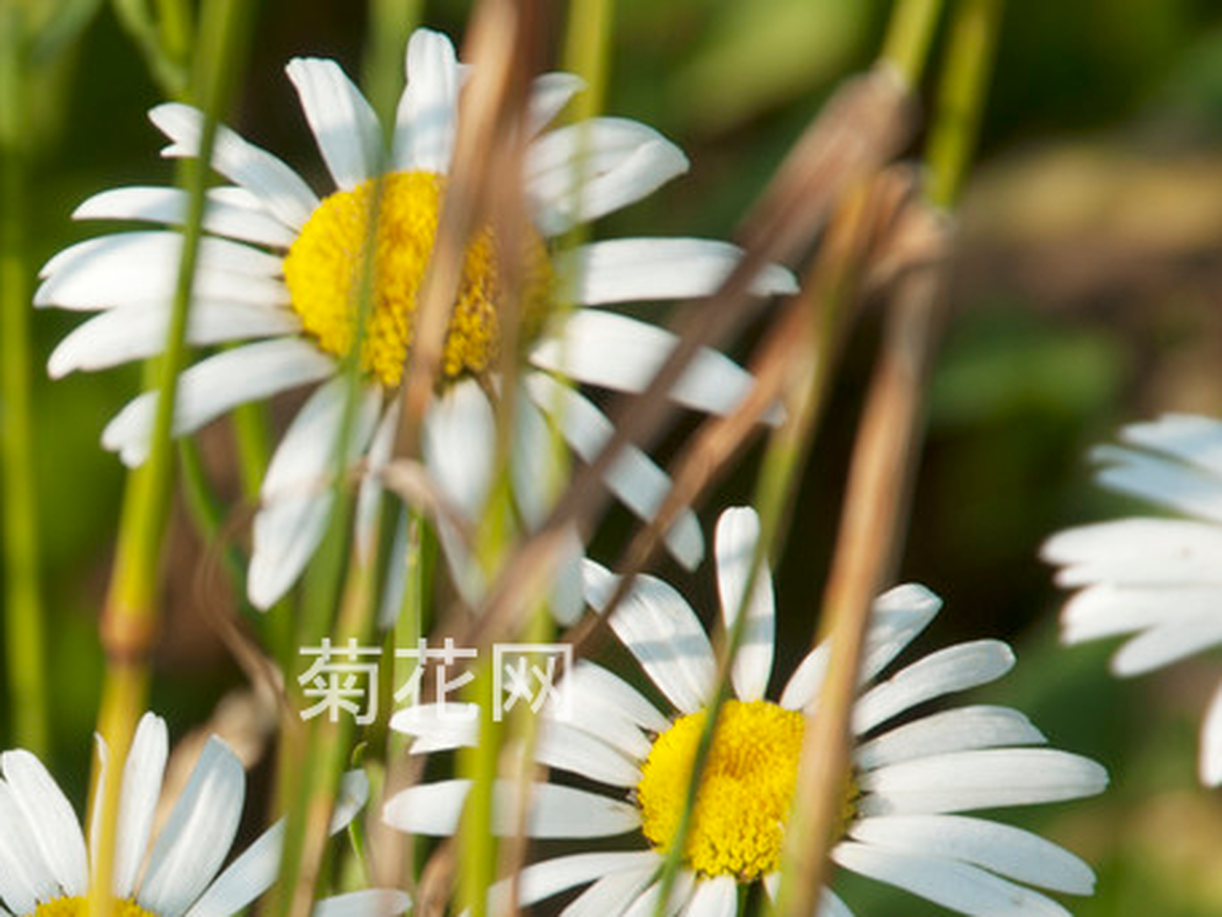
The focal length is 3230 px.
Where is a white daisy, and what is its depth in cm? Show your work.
Location: (317, 304)
Edge pixels: (38, 293), (789, 288)
Size in the image = √((789 - 38)² + (293 - 288)²) = 751 px
True size ≈ 4.7 cm
Distance = focal length · true size / size in the image = 3230 · 4.7 / 751 = 20.2 cm
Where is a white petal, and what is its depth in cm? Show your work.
Location: (510, 813)
Edge pixels: (384, 808), (639, 816)
Size in the image = √((639 - 384)² + (816 - 808)²) = 255 px
True size ≈ 1.6 cm
Distance = focal length · true size / size in the image = 3230 · 1.6 / 255 = 20.3 cm
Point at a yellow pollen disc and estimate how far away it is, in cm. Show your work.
Location: (403, 277)
Edge pixels: (290, 253), (545, 312)
Size in the image = √((545 - 290)² + (312 - 253)²) = 262 px
True size ≈ 1.6 cm
Distance = focal length · true size / size in the image = 3230 · 1.6 / 262 = 19.7 cm
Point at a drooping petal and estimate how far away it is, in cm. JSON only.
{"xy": [963, 891], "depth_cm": 19.5}
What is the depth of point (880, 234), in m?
0.160
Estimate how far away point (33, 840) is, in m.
0.209
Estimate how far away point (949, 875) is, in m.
0.197
